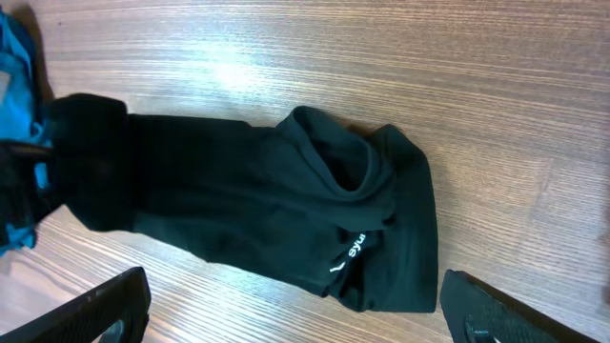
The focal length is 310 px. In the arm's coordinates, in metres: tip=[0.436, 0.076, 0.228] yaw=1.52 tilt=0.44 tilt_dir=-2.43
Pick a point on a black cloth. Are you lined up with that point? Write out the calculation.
Black cloth: pixel (295, 200)
Where the gripper would land: (369, 186)
Error right in the image: about -0.078 m
Error up in the image: about -0.023 m
Image right, in the arm's axes = (cos(yaw), sin(yaw)) = (cos(1.52), sin(1.52)) = (0.051, 0.999)
Image up, in the arm's axes = (-sin(yaw), cos(yaw)) = (-0.999, 0.051)
Move = error right * image right + error up * image up = -0.078 * (0.051, 0.999) + (-0.023) * (-0.999, 0.051) = (0.019, -0.079) m
Target = tip + move = (0.436, 0.076) + (0.019, -0.079) = (0.455, -0.003) m
Length of the move = sqrt(0.019^2 + (-0.079)^2) = 0.081 m
Lined up (within 0.02 m)? 0.081 >= 0.02, so no
